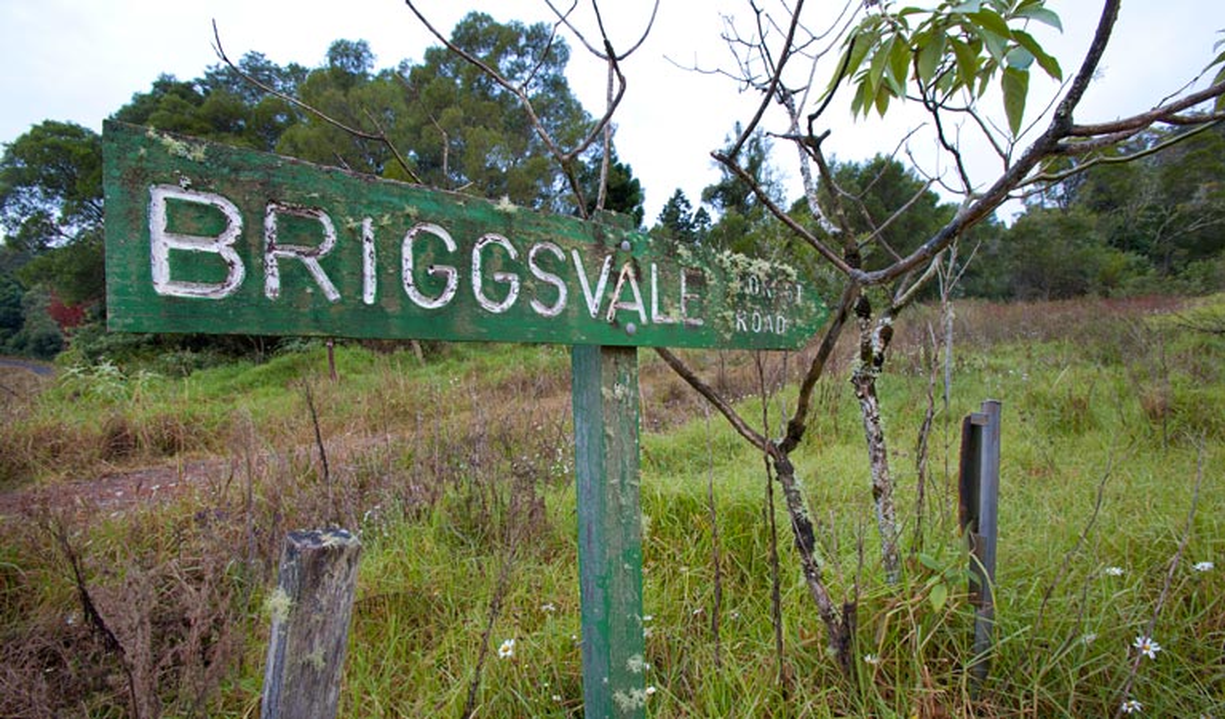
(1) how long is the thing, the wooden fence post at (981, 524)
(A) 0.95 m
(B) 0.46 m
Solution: A
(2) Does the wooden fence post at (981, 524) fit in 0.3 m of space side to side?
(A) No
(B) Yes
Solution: B
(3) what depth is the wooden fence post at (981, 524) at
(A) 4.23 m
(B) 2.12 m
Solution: B
